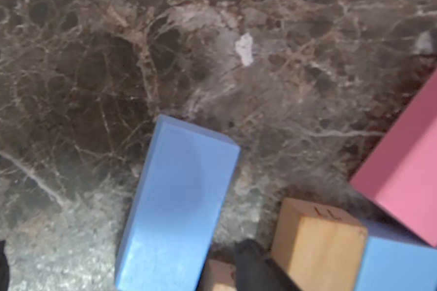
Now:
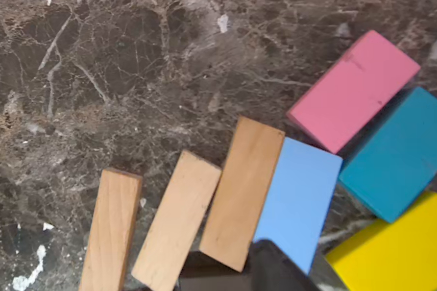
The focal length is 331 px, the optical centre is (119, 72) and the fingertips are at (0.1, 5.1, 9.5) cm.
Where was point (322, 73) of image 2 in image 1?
[400, 117]
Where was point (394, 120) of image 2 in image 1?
out of view
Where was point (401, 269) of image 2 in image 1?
out of view
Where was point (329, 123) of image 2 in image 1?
[429, 205]
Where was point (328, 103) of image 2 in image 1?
[429, 177]
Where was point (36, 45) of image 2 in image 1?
out of view
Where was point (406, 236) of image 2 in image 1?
out of view
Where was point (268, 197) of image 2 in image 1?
out of view
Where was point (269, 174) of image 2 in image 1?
out of view
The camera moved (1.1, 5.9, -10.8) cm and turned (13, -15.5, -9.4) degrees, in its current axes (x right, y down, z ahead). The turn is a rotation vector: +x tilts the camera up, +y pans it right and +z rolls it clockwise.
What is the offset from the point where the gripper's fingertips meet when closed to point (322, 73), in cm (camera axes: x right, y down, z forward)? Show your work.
Same point in image 1: (400, 117)
Lens distortion: small
Without the rotation = (400, 117) rotated by (-13, 15.5, 9.4) degrees = (625, 310)
Disparity in x = 625 - 322 = 303 px
Pixels from centre = 625 - 119 = 506 px
Depth = (focal length × move right - pixels from centre × move ahead) / disparity = (331 × 1.1 - 506 × (-10.8)) / 303 = (364.1 - (-5464.8)) / 303 = 5828.9 / 303 = 19.2 cm
Right of the camera = (x - centre x) × depth / focal length = (322 - 119) × 19.2 / 331 = 11.8 cm
Down from the camera = (y - centre y) × depth / focal length = (73 - 72) × 19.2 / 331 = 0.1 cm
From the fingertips = (right, down, depth) - fingertips = (11.8, 0.1, 19.2) - (0.1, 5.1, 9.5) = (11.7, -5.0, 9.7) cm
Would closing now pinch that exact spot? no
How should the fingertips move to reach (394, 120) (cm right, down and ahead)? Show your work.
Same point in image 1: out of view, so can't triangulate
Estimated depth ≈ 16.9 cm
Right of the camera ≈ 14.1 cm
Down from the camera ≈ 2.3 cm
From the fingertips = (right, down, depth) - fingertips = (14.1, 2.3, 16.9) - (0.1, 5.1, 9.5) = (14.0, -2.8, 7.4) cm
Would closing now pinch that exact spot? no
